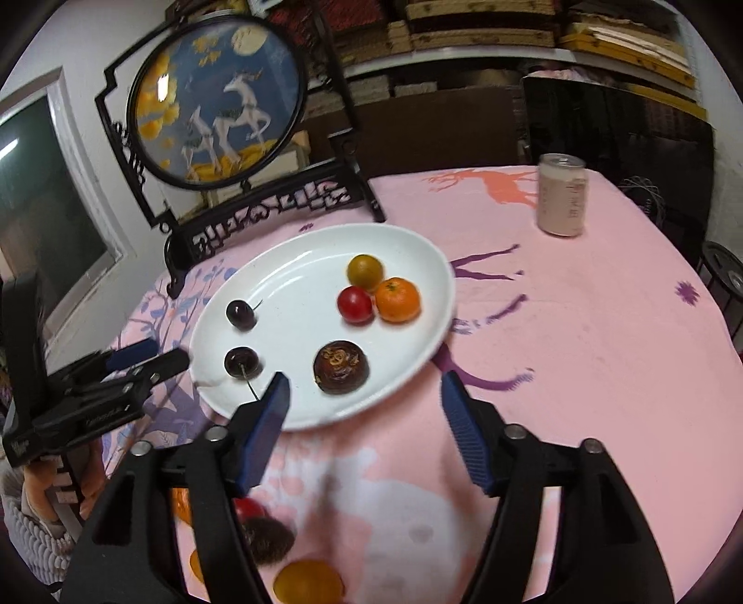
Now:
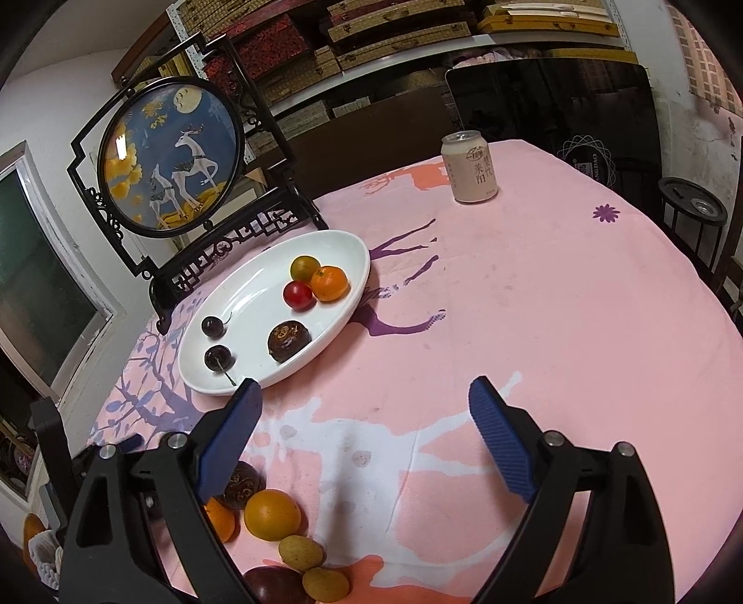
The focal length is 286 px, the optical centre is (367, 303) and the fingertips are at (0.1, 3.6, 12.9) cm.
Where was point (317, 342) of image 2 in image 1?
[383, 383]
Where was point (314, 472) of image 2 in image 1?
[361, 539]
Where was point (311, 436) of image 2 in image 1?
[360, 497]
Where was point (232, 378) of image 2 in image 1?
[256, 392]
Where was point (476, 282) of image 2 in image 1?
[569, 342]
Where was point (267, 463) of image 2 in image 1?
[299, 516]
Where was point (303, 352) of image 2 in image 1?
[364, 393]
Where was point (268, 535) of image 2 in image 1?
out of view
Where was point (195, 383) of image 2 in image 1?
[207, 383]
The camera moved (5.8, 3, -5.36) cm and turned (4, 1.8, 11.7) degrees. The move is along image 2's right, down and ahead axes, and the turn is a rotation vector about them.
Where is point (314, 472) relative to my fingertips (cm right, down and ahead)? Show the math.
In image 1: (361, 539)
Lens distortion: too large to triangulate
Depth ≈ 16.9 cm
Right of the camera ≈ -3.6 cm
Down from the camera ≈ 11.6 cm
Offset = (right, down, depth) − fingertips = (-3.6, 11.6, 16.9) − (0.1, 3.6, 12.9) = (-3.7, 8.0, 4.0) cm
If I closed now, would that point be between the fingertips? no
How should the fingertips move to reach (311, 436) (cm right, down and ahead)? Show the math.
In image 1: (360, 497)
Lens distortion: too large to triangulate
Depth ≈ 19.2 cm
Right of the camera ≈ -4.1 cm
Down from the camera ≈ 9.9 cm
Offset = (right, down, depth) − fingertips = (-4.1, 9.9, 19.2) − (0.1, 3.6, 12.9) = (-4.2, 6.3, 6.3) cm
If I closed now, would that point be between the fingertips? no
